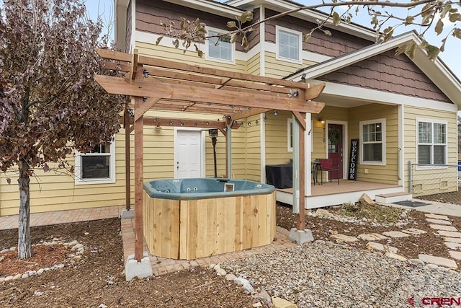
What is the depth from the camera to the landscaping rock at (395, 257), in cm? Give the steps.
Opposite edges: (384, 253), (407, 259)
Actual size parallel to the image plane ≈ 29.4 cm
Size in the image = √((407 - 384)² + (259 - 253)²) = 24 px
Focal length ≈ 250 px
Depth = focal length · actual size / size in the image = 250 · 29.4 / 24 = 306.2 cm
